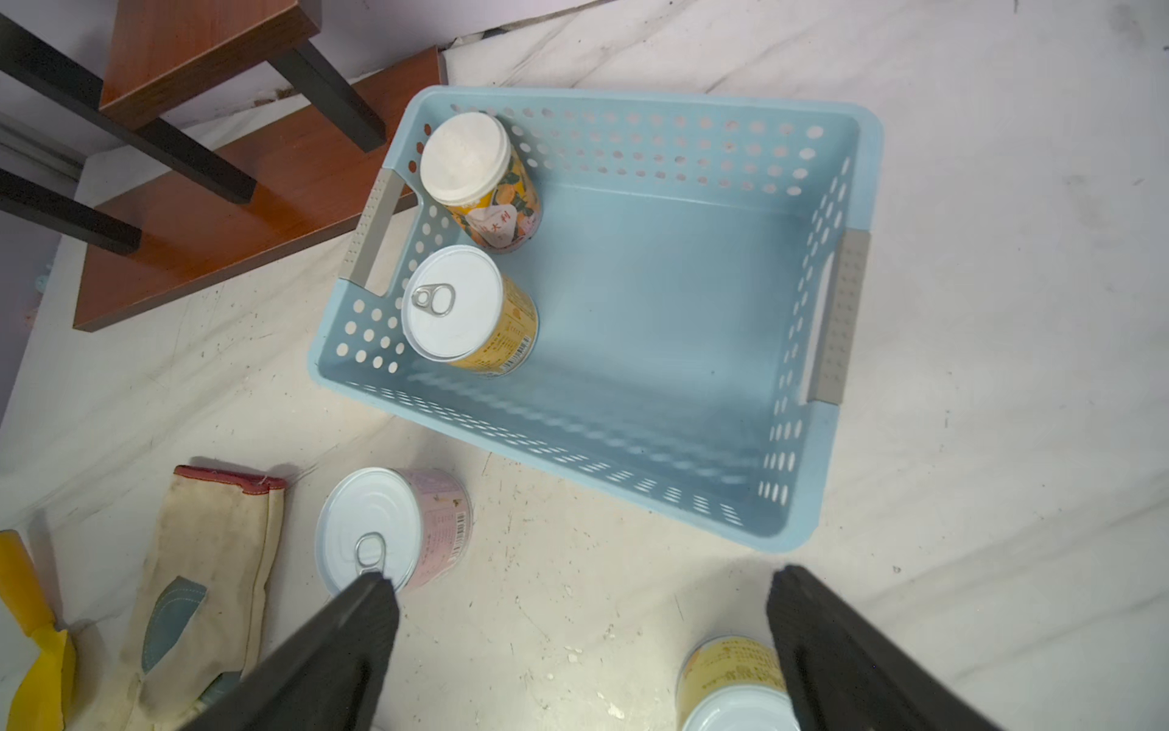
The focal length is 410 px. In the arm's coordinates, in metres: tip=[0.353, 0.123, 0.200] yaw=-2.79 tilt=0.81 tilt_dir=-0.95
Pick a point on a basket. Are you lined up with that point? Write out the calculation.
Basket: at (847, 189)
Spot straight below the gripper: (656, 531)
Error right in the image ~ 0.112 m
Error up in the image ~ 0.159 m
Image right, in the arm's axes = (cos(yaw), sin(yaw)) = (cos(-2.79), sin(-2.79)) = (-0.939, -0.344)
Image up, in the arm's axes = (-sin(yaw), cos(yaw)) = (0.344, -0.939)
Move = error right * image right + error up * image up = 0.112 * (-0.939, -0.344) + 0.159 * (0.344, -0.939) = (-0.050, -0.188) m
New position = tip + move = (0.353, 0.123) + (-0.050, -0.188) = (0.303, -0.065) m
Distance to move = sqrt((-0.050)**2 + (-0.188)**2) = 0.195 m
Lined up (within 0.02 m)? 0.195 >= 0.02, so no
